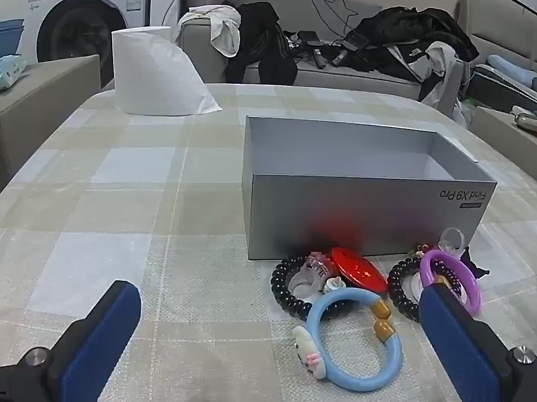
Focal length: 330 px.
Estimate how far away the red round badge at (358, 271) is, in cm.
20.3
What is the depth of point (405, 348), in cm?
15.8
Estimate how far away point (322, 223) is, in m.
0.201
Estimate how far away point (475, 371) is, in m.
0.063
